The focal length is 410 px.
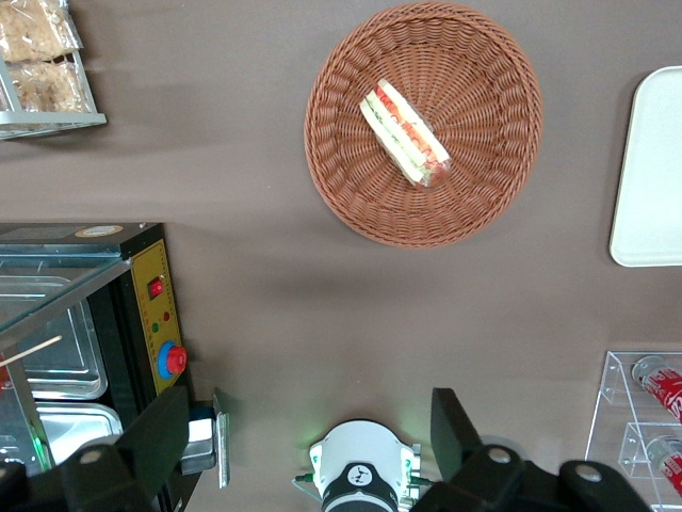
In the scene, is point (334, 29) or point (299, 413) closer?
point (334, 29)

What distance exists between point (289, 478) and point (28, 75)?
773 mm

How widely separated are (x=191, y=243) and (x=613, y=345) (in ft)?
2.258

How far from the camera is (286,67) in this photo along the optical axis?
21.69 inches

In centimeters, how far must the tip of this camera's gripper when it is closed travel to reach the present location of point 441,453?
5.5

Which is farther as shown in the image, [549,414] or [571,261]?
[549,414]

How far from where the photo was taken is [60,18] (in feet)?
1.714

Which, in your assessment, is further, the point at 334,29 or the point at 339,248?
the point at 339,248

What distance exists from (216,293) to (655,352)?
2.330 feet

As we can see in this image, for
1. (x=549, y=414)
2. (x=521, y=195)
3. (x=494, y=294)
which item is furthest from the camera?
(x=549, y=414)

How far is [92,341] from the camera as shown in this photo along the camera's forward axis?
0.561 meters

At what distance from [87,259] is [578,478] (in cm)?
56.5

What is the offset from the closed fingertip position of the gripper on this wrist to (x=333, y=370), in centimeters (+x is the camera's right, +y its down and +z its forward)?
(-0.7, 13.4, 54.4)

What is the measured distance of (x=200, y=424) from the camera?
2.240ft

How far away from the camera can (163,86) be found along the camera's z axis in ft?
1.869

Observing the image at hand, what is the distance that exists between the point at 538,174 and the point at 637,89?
0.152 metres

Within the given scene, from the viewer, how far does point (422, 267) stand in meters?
0.633

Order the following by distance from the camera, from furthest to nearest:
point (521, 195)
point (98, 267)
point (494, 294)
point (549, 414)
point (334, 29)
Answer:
point (549, 414) → point (494, 294) → point (521, 195) → point (334, 29) → point (98, 267)

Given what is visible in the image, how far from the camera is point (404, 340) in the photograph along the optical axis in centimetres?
67.9

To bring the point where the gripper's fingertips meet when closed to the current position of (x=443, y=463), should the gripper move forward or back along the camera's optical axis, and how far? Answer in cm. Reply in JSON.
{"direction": "back", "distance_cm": 3.5}

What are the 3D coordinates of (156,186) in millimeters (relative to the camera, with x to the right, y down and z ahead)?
(-282, -113, 618)

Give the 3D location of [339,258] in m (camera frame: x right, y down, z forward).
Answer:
(-0.007, -0.005, 0.638)

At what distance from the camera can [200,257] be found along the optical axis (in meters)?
0.653

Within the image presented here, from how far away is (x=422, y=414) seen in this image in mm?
726

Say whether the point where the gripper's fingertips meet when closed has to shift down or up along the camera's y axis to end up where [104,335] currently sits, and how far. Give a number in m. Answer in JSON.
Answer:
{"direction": "down", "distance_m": 0.046}

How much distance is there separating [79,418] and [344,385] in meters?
0.404

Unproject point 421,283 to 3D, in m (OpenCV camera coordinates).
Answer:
(0.120, 0.033, 0.642)
